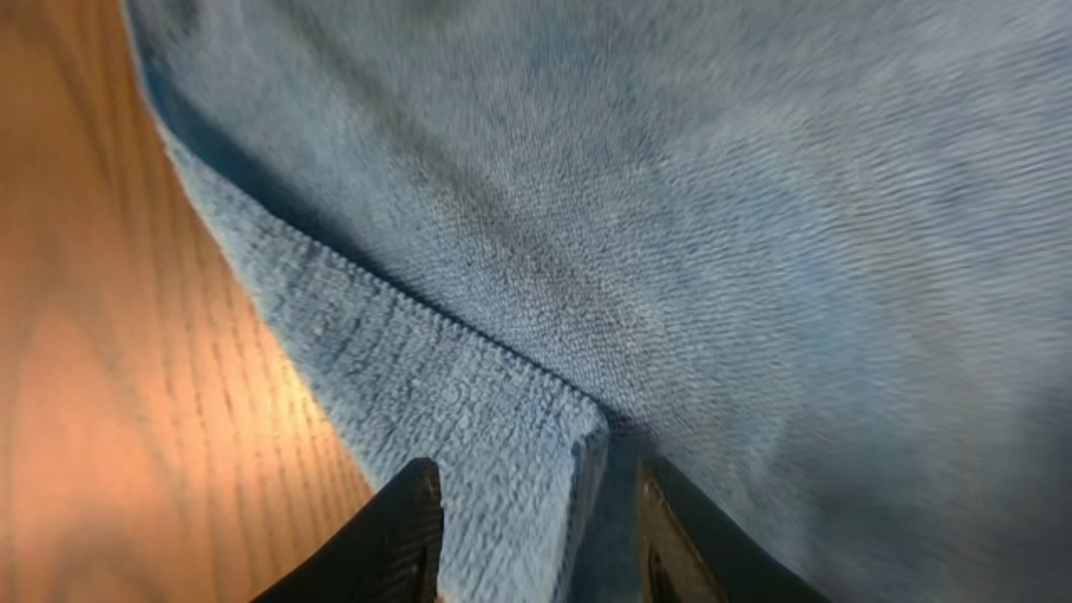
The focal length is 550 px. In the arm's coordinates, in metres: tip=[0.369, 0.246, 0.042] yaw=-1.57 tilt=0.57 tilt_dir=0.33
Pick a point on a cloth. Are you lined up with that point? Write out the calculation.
Cloth: pixel (623, 228)
Going straight down, the gripper lands at: (569, 450)
Error right in the picture ~ 0.015 m
Error up in the picture ~ 0.060 m
Picture right, in the arm's axes = (cos(yaw), sin(yaw)) = (cos(-1.57), sin(-1.57)) = (0.001, -1.000)
Picture up, in the arm's axes = (-sin(yaw), cos(yaw)) = (1.000, 0.001)
Move = error right * picture right + error up * picture up = 0.015 * (0.001, -1.000) + 0.060 * (1.000, 0.001) = (0.060, -0.015) m
New position = tip + move = (0.369, 0.246) + (0.060, -0.015) = (0.429, 0.231) m
Length of the move = sqrt(0.060**2 + (-0.015)**2) = 0.062 m
Lined up (within 0.02 m)? 0.062 >= 0.02, so no
